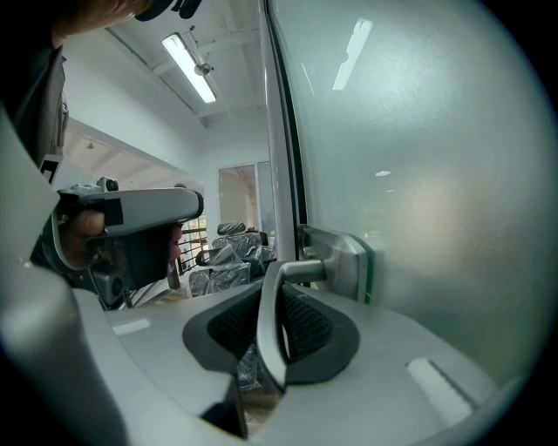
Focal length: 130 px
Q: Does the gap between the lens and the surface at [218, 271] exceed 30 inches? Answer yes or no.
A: Yes
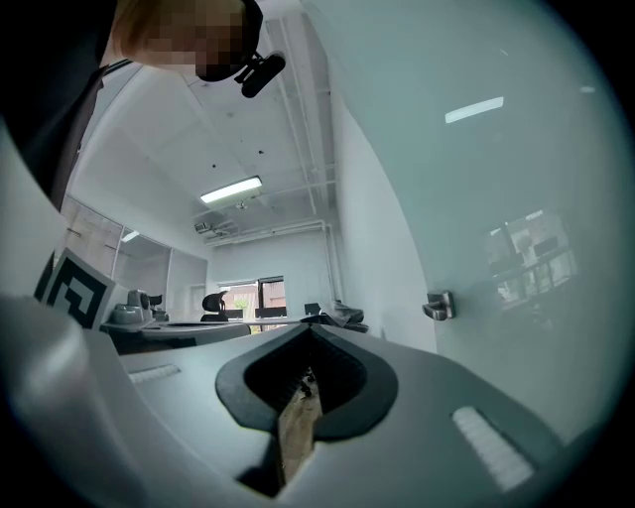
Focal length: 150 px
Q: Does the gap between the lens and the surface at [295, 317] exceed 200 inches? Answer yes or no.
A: No
